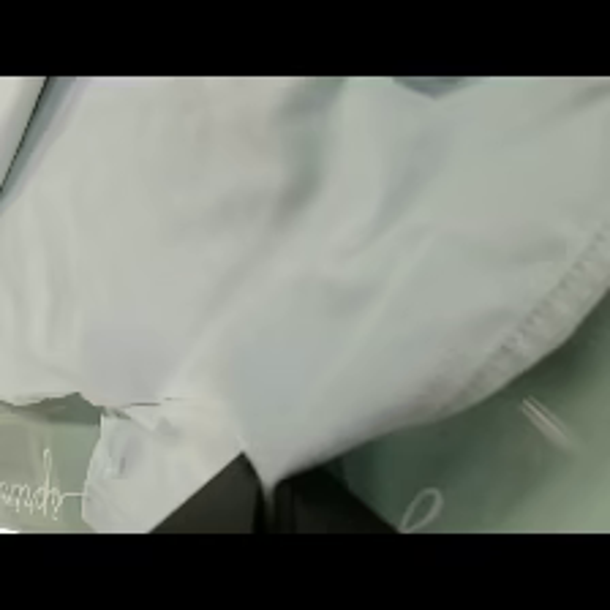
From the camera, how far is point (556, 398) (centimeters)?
Approx. 18.3 cm
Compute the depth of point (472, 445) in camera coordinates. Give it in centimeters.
Approx. 20.1 cm
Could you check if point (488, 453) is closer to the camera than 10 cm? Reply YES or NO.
NO
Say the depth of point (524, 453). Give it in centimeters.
Approx. 19.2 cm
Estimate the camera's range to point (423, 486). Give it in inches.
Approx. 8.4 in
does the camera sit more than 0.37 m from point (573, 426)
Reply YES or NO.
NO
